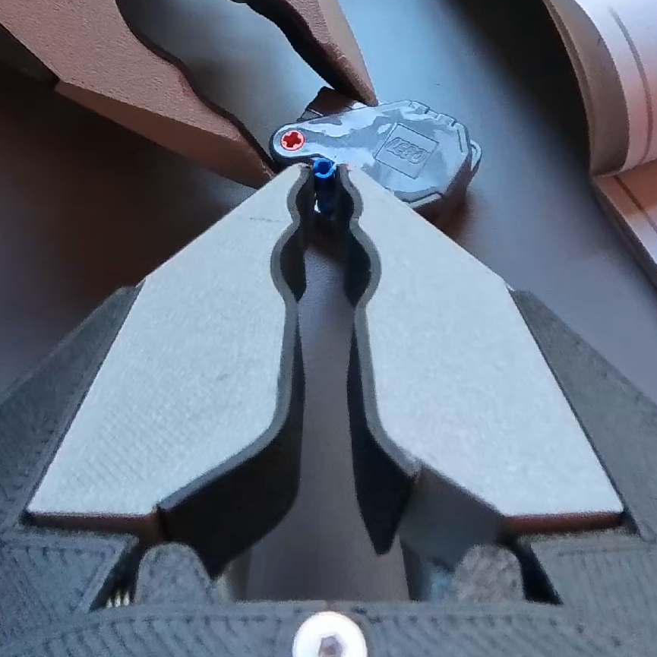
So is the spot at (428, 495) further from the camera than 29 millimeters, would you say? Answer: yes
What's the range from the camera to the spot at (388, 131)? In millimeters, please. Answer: 155 millimeters
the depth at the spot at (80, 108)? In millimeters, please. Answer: 198 millimeters
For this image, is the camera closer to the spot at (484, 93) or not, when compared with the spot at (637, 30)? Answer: no
